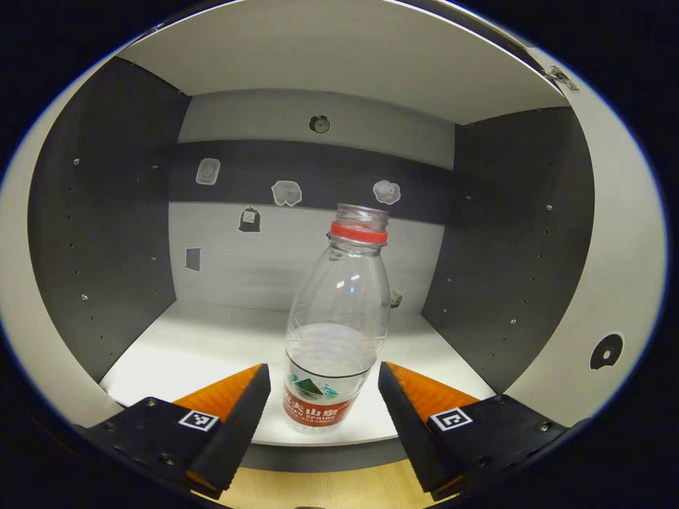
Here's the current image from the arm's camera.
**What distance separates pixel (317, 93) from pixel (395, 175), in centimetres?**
approx. 20.7 centimetres

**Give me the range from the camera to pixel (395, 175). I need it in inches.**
approx. 13.6 inches

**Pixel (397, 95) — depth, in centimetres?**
approx. 26.9 centimetres

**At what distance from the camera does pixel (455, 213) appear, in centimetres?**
approx. 35.9 centimetres

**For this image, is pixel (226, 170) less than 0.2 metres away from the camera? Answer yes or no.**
no

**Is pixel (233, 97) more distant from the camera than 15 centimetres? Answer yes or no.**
yes

